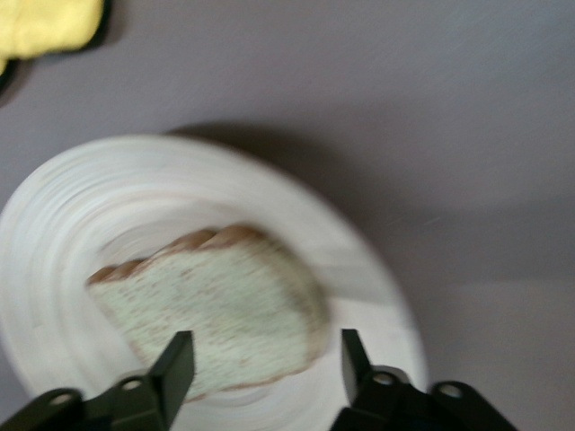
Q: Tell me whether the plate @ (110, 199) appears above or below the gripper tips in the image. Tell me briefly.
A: In the image, the plate @ (110, 199) is above the gripper tips.
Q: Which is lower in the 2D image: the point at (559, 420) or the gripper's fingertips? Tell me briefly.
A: In the 2D image, the point at (559, 420) appears lower than the gripper's fingertips.
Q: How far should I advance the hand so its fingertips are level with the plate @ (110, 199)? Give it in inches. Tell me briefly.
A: 2.4 inches more.
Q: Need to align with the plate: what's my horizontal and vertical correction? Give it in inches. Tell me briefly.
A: About 4.0 inches left and 2.5 inches up.
